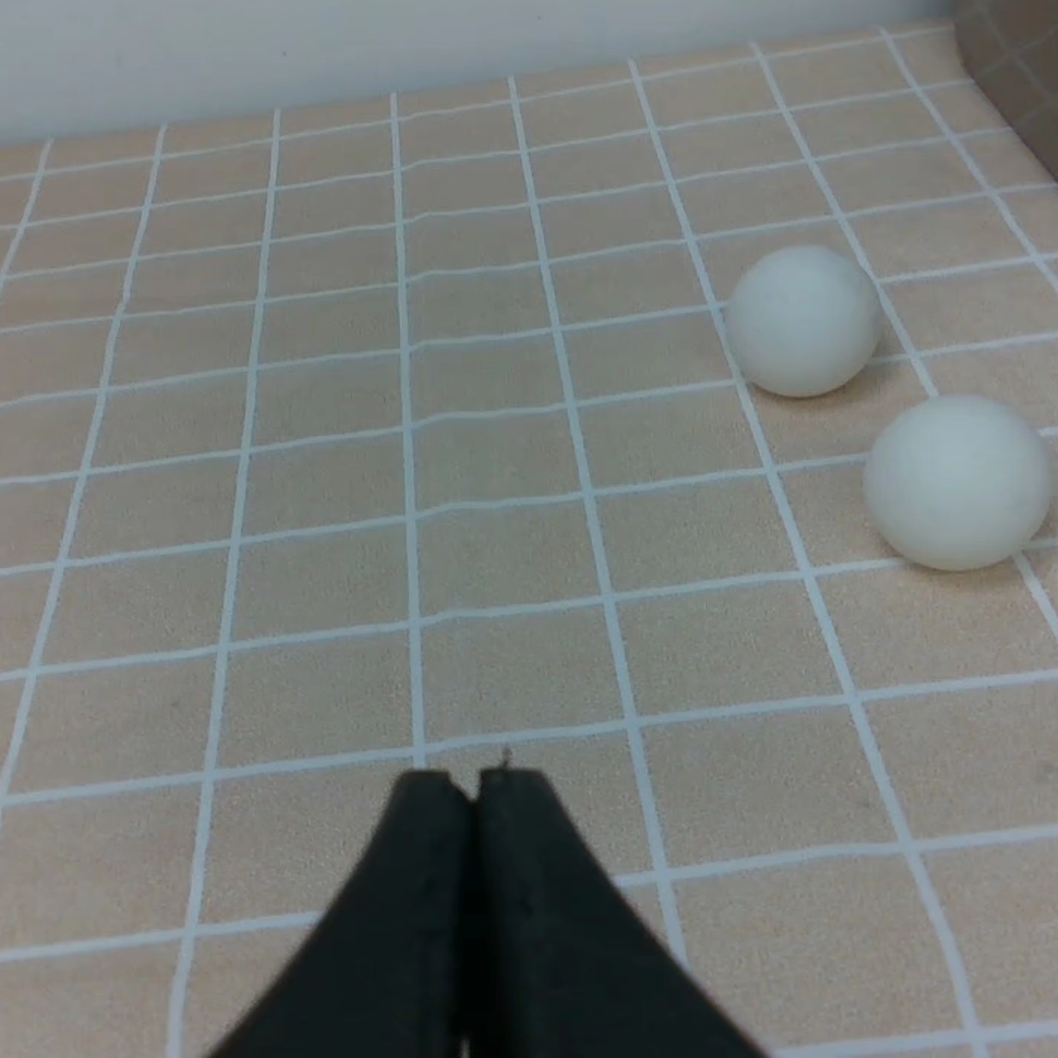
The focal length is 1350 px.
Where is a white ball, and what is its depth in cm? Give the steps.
Pixel: (961, 460)
Edge pixels: (959, 396), (959, 570)
Apparent size = 570 - 396 = 174 px
Real size ≈ 3.9 cm
Distance = focal length × real size / apparent size = 1350 × 3.9 / 174 = 30.3 cm
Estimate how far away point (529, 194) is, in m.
0.474
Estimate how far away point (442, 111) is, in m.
0.530
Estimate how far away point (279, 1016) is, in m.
0.078
